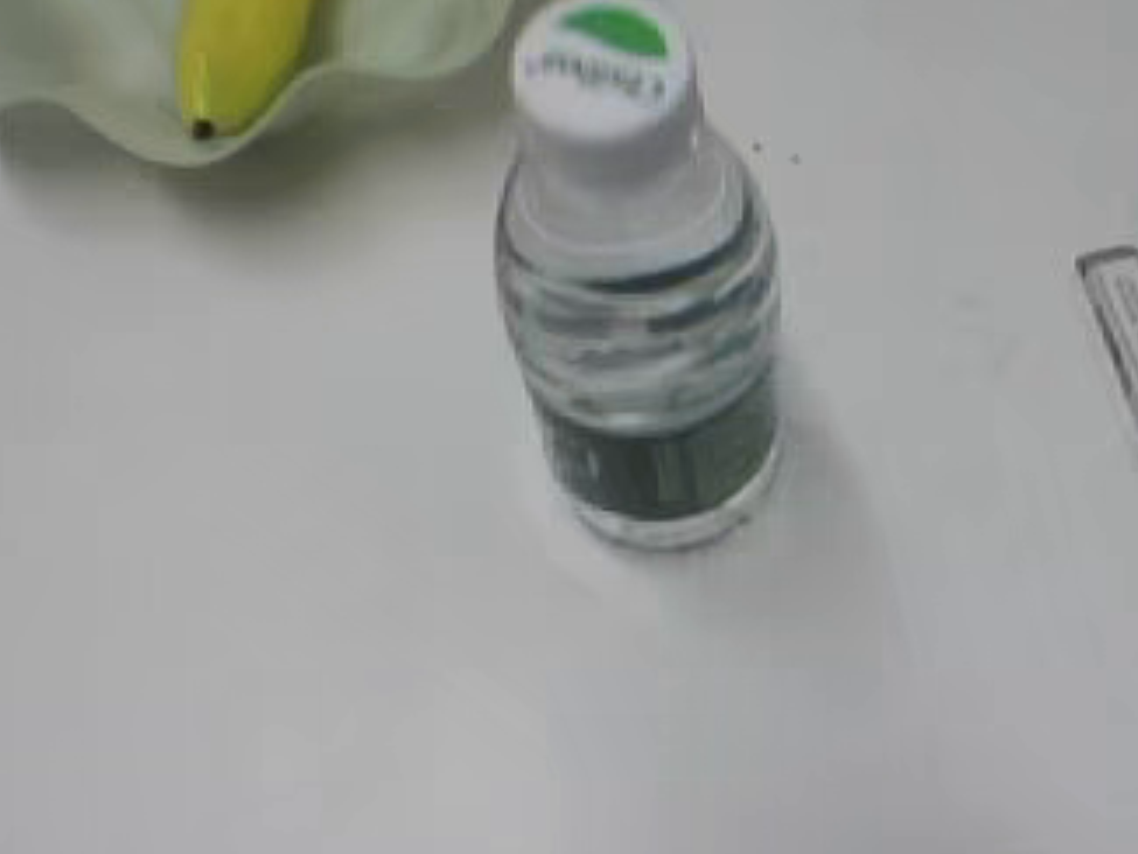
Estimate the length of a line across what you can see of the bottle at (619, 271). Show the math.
Actual size ≈ 5.4 cm
Edge pixels: (498, 271), (775, 271)
Size in pixels = 775 - 498 = 277 px
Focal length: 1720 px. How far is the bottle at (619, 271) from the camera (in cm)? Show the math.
Depth = focal length × actual size / size in pixels = 1720 × 5.4 / 277 = 33.5 cm
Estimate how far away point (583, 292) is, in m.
0.325
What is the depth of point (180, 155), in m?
0.445
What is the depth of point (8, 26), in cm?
49.0
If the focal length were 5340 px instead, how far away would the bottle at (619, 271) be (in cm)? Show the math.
Depth = focal length × actual size / size in pixels = 5340 × 5.4 / 277 = 104.1 cm
